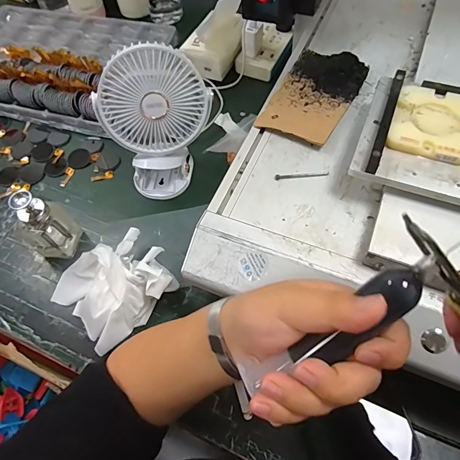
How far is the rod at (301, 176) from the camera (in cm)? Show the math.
Edge pixels: (274, 177), (328, 174)
True span ≈ 6.1 cm
Apparent span = √((328 − 274)² + (177 − 174)²) = 54 px
Focal length ≈ 350 px
Depth = focal length × true span / apparent span = 350 × 6.1 / 54 = 39.5 cm
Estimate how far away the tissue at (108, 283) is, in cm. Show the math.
Edge pixels: (79, 318), (162, 247)
True span ≈ 14.4 cm
Apparent span = √((162 − 79)² + (318 − 247)²) = 109 px
Depth = focal length × true span / apparent span = 350 × 14.4 / 109 = 46.2 cm
